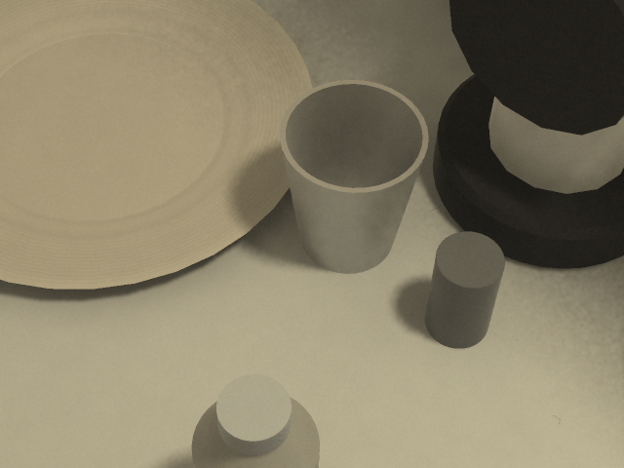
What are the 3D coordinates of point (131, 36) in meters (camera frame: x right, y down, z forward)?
(-0.115, -0.126, 0.737)

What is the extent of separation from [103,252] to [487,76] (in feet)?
0.74

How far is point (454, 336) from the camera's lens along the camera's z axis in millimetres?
601

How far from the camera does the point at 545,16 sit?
52.0 cm

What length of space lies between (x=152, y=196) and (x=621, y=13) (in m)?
0.29

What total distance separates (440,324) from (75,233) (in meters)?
0.21

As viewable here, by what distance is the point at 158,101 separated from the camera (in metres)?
0.70

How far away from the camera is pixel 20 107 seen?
700 mm

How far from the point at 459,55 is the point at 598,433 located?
0.883 ft

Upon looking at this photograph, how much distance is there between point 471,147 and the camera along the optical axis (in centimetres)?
64.7

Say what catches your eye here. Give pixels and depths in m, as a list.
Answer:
- cup [351,154]: 0.639 m

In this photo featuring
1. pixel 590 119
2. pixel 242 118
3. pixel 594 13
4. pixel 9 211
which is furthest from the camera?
pixel 242 118

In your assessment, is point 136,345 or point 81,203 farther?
point 81,203

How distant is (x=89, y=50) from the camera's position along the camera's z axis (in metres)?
0.73

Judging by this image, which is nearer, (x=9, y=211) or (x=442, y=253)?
(x=442, y=253)

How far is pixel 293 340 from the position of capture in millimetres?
612

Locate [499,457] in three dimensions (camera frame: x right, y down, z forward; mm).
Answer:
(93, 111, 575)

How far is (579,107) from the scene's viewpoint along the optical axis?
54.2cm
